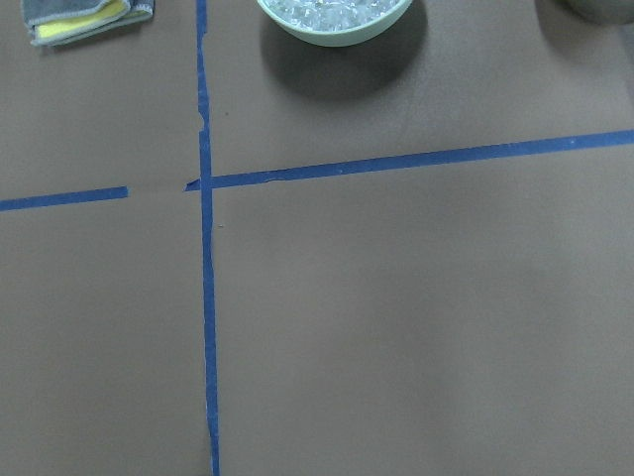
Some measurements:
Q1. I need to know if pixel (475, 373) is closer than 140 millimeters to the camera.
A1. no

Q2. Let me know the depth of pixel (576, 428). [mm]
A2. 314 millimeters

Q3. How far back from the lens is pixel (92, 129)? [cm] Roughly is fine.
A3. 41 centimeters

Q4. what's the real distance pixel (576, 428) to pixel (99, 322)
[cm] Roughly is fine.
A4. 38 centimeters

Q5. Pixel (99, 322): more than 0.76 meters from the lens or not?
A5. no

